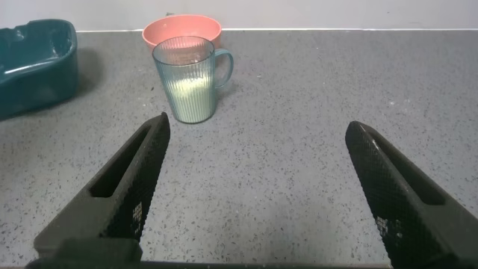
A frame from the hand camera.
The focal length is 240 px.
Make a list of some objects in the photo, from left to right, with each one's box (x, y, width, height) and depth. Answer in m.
teal plastic container: [0, 19, 78, 100]; 0.479 m
pink bowl: [142, 14, 80, 37]; 0.497 m
clear ribbed glass mug: [152, 36, 82, 87]; 0.308 m

